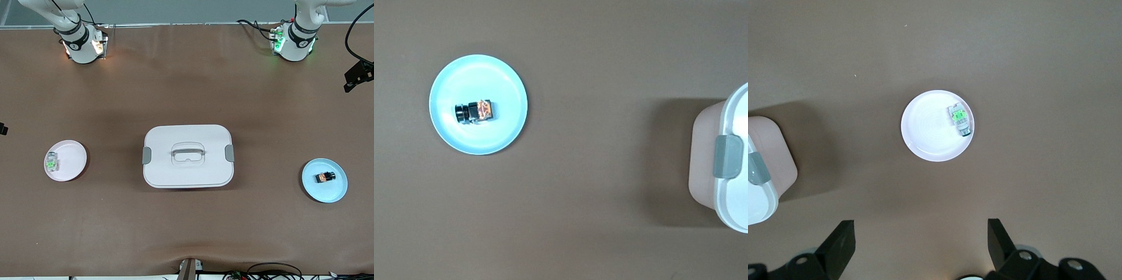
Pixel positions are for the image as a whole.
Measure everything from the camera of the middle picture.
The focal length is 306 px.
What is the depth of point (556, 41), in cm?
57.9
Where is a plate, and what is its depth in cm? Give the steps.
Position in the image: (508, 129)
Edges: (479, 54), (479, 155)
Apparent span = 155 - 54 = 101 px
True span ≈ 18.8 cm
Distance from the camera = focal length · true span / apparent span = 306 · 18.8 / 101 = 57.0 cm
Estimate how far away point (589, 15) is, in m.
0.574
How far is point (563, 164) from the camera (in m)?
0.608
